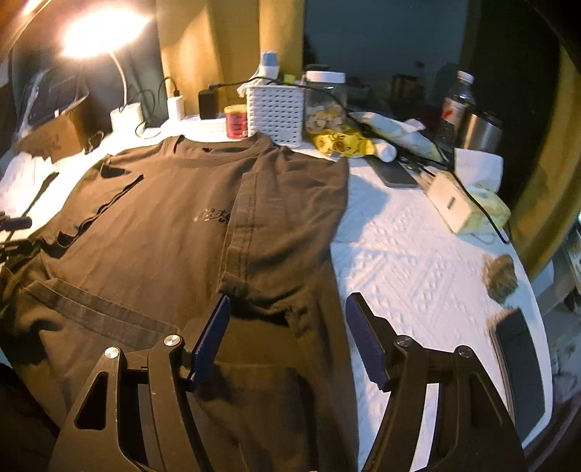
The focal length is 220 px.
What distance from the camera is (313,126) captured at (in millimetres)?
347

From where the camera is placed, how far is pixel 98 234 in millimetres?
210

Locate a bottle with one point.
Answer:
(459, 98)

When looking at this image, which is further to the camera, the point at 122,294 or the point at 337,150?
the point at 337,150

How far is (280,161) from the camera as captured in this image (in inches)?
12.31

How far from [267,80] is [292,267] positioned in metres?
0.32

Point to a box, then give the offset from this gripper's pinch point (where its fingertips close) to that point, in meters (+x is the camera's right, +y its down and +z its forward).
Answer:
(450, 203), offset (0.222, -0.082, 0.118)

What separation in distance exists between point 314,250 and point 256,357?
0.10 m

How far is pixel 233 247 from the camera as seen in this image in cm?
20.3

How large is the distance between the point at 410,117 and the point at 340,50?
11.51 inches

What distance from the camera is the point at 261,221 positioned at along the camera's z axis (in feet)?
0.76

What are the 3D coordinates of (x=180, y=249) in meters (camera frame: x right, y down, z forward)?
(-0.106, 0.012, 0.205)

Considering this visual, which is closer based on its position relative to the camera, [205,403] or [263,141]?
[205,403]

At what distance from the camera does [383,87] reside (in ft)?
1.75

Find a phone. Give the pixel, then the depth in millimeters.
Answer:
(394,176), 318 millimeters

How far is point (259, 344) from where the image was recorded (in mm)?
152

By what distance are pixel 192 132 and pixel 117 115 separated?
0.24m

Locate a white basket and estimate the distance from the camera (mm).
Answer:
(276, 109), 328 mm

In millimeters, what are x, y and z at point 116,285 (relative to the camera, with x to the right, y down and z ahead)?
(-166, 46, 168)

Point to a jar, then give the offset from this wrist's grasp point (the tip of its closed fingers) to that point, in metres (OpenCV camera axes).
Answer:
(325, 102), offset (0.060, -0.259, 0.189)

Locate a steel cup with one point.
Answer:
(481, 133)

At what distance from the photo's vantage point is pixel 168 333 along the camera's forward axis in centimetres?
14.5

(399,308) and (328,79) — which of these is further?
(328,79)
